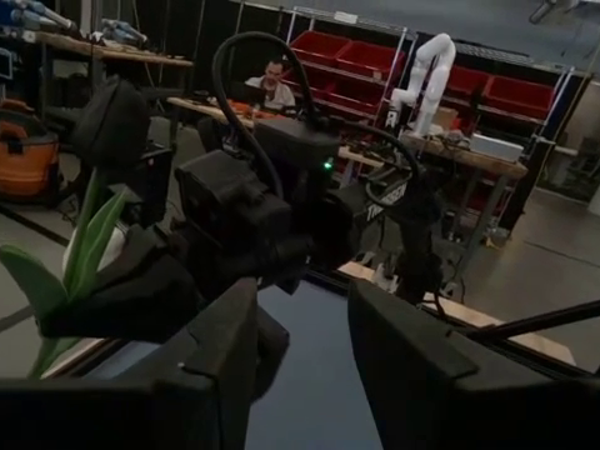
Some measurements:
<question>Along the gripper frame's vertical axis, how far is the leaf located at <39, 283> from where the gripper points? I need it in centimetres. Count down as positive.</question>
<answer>4.0</answer>
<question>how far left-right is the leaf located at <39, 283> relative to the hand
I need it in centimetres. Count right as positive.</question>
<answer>-12.7</answer>
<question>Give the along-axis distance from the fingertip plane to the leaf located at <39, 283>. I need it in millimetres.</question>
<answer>85</answer>
